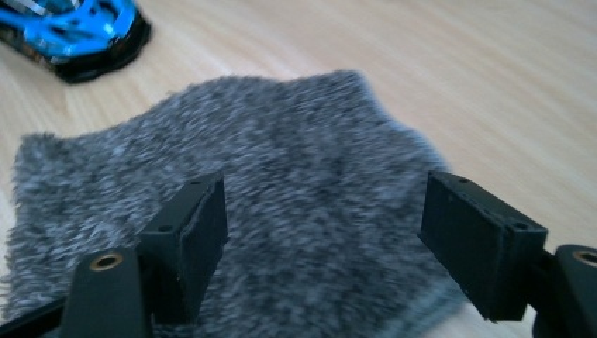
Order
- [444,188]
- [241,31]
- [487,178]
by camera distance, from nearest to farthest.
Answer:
[444,188], [487,178], [241,31]

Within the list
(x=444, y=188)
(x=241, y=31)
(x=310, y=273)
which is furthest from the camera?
(x=241, y=31)

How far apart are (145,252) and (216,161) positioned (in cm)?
9.7

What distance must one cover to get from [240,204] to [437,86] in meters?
0.146

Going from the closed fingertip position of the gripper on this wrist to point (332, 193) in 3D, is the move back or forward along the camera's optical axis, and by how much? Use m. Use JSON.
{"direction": "forward", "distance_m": 0.041}

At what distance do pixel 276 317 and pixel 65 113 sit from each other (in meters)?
0.159

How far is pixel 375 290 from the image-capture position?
0.424ft

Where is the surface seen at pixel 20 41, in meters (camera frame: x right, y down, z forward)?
(-0.169, -0.077, 0.186)

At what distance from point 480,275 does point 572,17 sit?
0.943 ft

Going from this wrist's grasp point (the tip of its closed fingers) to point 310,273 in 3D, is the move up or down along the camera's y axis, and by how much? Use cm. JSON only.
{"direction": "down", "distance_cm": 3.9}

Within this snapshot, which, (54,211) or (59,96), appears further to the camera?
(59,96)

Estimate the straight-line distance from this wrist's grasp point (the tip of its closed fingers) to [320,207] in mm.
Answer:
38

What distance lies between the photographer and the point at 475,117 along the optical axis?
18.6 centimetres

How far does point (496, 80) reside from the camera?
0.202 meters

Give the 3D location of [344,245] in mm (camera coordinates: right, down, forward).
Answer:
(21, 35, 139)

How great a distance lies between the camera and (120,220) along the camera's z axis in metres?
0.140

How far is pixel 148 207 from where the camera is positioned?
14.4 cm

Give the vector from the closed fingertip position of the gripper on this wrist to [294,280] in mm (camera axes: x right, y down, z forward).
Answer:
(-10, 41, 17)

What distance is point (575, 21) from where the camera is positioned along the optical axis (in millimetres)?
241

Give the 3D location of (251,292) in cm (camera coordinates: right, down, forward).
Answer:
(-1.9, 5.2, 12.8)

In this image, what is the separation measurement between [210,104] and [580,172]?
21.3 cm

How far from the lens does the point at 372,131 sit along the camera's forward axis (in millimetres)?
175

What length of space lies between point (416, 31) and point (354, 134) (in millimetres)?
112

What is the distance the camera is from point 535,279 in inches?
2.53

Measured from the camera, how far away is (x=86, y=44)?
0.187m

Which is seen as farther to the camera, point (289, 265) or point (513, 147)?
point (513, 147)
